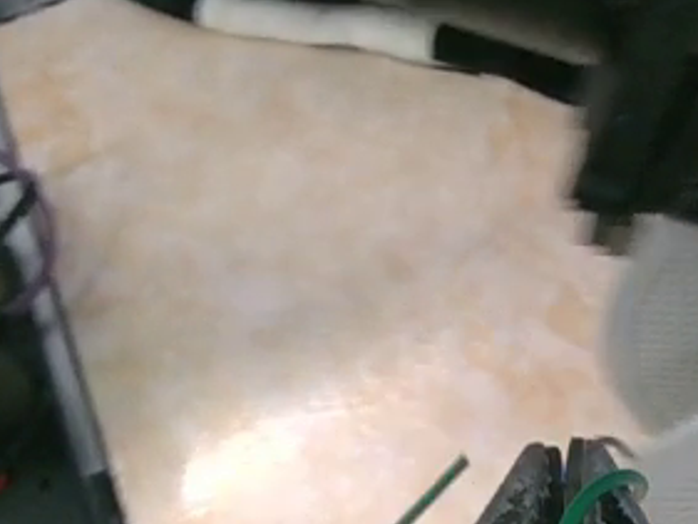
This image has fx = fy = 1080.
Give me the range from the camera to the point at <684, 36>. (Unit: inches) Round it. 6
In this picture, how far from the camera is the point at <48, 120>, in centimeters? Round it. 68
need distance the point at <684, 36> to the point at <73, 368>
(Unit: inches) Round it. 19
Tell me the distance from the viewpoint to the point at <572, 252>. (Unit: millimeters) 567
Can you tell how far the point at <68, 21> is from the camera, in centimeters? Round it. 71
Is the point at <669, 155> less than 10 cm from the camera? nope
